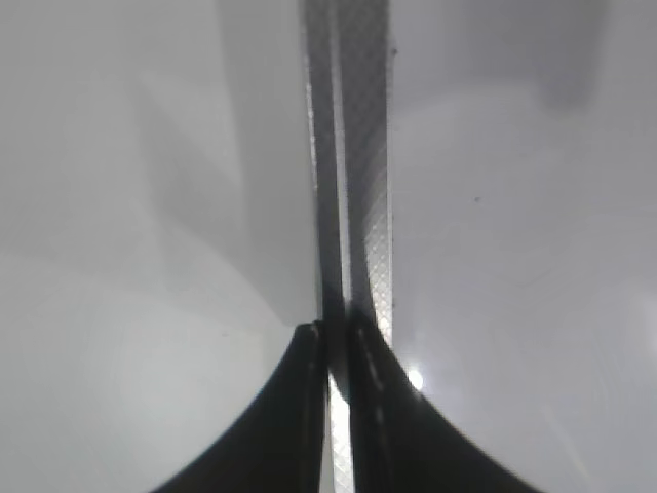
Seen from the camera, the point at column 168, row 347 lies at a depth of 0.126 metres.
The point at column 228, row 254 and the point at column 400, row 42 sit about 0.060 metres from each other.
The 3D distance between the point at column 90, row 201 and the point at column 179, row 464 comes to 0.077 metres.
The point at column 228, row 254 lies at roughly 0.119 metres from the camera.
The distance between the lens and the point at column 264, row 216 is 0.117 metres.
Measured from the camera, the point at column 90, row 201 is 0.111 metres away.
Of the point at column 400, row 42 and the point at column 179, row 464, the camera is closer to the point at column 400, row 42.
